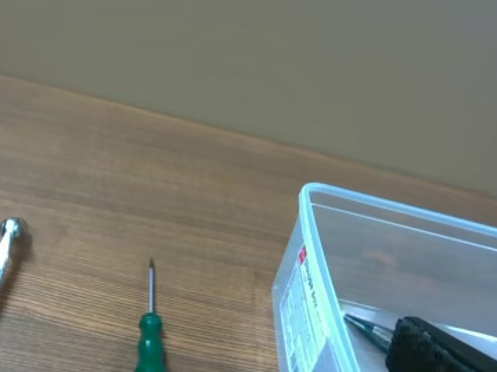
The side-to-side move that centers the gripper on the silver wrench is 12 centimetres left.
Measured along the approach axis, the fingertips are short of the thin metal shaft at <150, 259> by 23 centimetres.
To grasp the thin metal shaft at <150, 259>, the jaws have to slide left.
The silver wrench lies ahead of the gripper tips, along the gripper axis, by 22 centimetres.
